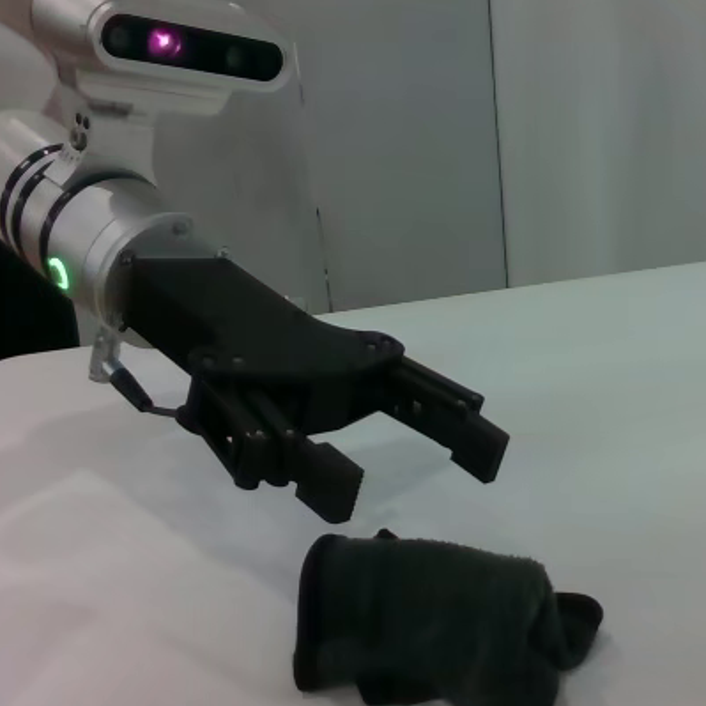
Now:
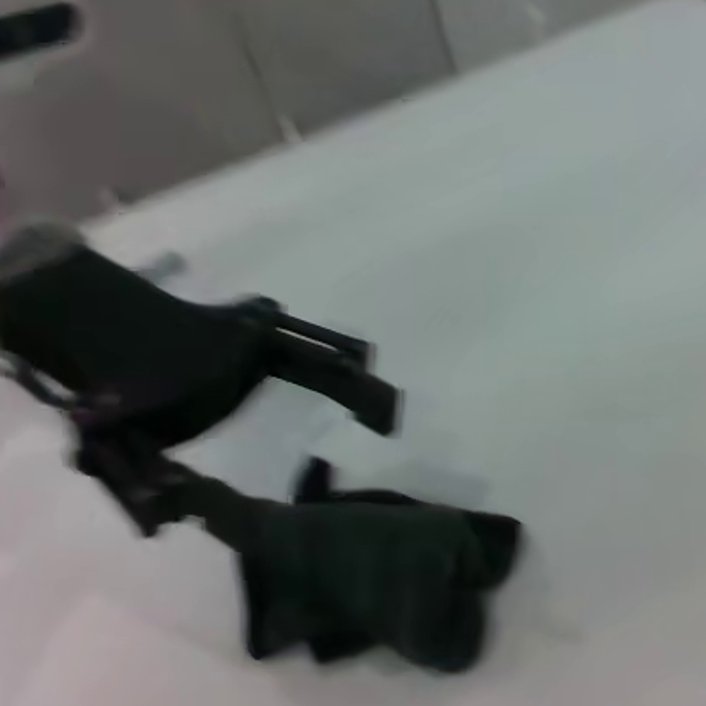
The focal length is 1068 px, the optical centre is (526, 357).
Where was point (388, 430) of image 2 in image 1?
[487, 479]
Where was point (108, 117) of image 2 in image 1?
hidden
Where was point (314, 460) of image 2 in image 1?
[382, 530]
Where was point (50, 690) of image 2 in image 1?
[57, 691]
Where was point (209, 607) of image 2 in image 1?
[248, 643]
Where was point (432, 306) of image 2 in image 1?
[517, 436]
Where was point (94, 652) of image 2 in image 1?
[114, 664]
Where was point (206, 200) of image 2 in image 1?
hidden
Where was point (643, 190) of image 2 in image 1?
out of view
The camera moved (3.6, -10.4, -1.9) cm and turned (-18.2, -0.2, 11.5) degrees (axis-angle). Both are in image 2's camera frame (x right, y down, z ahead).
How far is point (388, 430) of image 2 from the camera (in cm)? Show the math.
In image 1: (487, 479)
Lens distortion: small
Corrected for the turn = (487, 479) rotated by (18.2, 0.2, -11.5) degrees = (481, 144)
Parallax in y = 144 - 430 = -286 px
Pixels from centre = 144 - 357 = -213 px
Depth = (focal length * move down - pixels from centre * move ahead) / parallax = (1068 * (-10.4) - (-213) * (-1.9)) / (-286) = (-11107.2 - 404.7) / (-286) = -11511.9 / (-286) = 40.3 cm
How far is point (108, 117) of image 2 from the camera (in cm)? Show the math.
In image 1: hidden, so can't triangulate
Depth by eye ~ 171.5 cm
